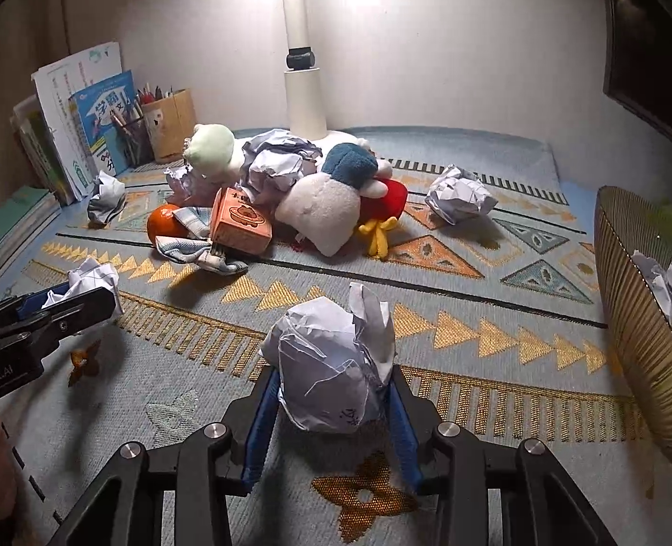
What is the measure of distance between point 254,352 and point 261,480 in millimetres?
70

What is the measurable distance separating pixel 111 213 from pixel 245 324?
29.7 cm

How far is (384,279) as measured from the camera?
190 millimetres

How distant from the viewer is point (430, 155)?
35.2 centimetres

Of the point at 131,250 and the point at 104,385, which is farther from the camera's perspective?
the point at 131,250

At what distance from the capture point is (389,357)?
106 millimetres

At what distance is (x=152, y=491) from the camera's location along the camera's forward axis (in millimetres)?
52

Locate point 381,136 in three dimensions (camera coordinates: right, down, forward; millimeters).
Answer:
(65, -196, 387)

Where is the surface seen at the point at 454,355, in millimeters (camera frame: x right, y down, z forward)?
(64, 43, 144)

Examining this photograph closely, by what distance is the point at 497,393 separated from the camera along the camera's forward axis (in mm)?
125

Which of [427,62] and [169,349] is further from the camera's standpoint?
[427,62]

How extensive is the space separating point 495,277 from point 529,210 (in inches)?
5.20

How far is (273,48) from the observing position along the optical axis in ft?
1.131

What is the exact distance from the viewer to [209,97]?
0.423 m

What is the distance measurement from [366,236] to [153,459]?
0.190 meters

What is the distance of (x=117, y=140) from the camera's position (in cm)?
42.9

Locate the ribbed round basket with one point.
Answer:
[636, 342]

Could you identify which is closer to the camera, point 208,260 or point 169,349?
point 169,349
